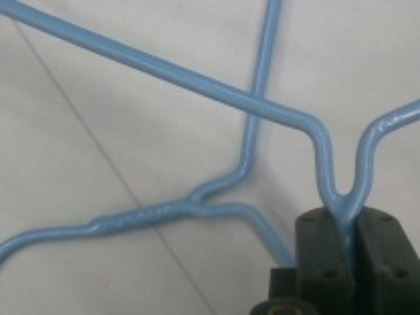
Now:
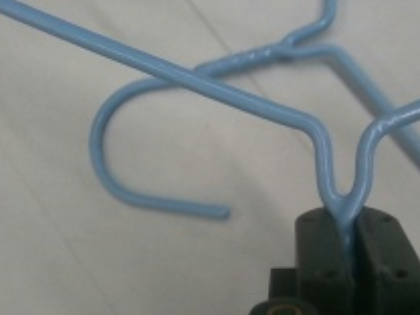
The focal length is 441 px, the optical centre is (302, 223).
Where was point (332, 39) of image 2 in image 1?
[250, 188]
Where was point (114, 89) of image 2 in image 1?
[3, 235]
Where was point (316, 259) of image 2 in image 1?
on the gripper
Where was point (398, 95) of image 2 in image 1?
hidden
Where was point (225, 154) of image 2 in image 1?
out of view
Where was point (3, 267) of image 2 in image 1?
out of view
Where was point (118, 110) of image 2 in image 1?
[7, 259]
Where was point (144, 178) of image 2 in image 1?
out of view
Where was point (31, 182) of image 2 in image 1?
out of view
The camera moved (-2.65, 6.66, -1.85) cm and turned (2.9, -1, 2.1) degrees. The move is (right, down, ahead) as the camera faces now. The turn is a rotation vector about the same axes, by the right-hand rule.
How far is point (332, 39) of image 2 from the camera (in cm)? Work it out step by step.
Same point in image 1: (250, 188)
Lens distortion: small
With the camera's turn undone = (250, 188) rotated by (-2.9, 1, -2.1) degrees = (257, 212)
Disparity in y = 212 − 39 = 173 px
Pixels from centre = 212 − 223 = -11 px
Depth = (focal length × move down − pixels from centre × move ahead) ÷ disparity = (441 × 6.66 − (-11) × (-1.85)) ÷ 173 = (2937.06 − 20.35) ÷ 173 = 2916.71 ÷ 173 = 16.9 cm
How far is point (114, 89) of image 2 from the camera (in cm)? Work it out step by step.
Same point in image 1: (3, 235)
Lens distortion: small
With the camera's turn undone = (3, 235) rotated by (-2.9, 1, -2.1) degrees = (14, 268)
Disparity in y = 268 − 89 = 179 px
Pixels from centre = 268 − 223 = 45 px
Depth = (focal length × move down − pixels from centre × move ahead) ÷ disparity = (441 × 6.66 − 45 × (-1.85)) ÷ 179 = (2937.06 − (-83.25)) ÷ 179 = 3020.31 ÷ 179 = 16.9 cm
